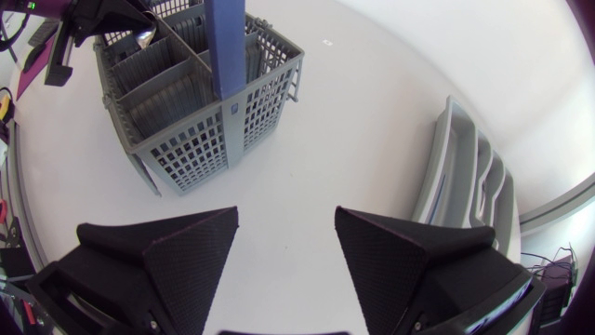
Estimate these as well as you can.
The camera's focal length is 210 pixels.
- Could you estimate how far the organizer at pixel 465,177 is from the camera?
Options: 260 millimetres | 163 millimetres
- 260 millimetres
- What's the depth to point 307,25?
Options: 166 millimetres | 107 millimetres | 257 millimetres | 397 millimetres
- 397 millimetres
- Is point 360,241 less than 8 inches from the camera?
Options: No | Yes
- Yes
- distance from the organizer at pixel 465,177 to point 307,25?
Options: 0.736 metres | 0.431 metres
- 0.431 metres
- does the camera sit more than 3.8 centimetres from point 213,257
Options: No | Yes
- Yes
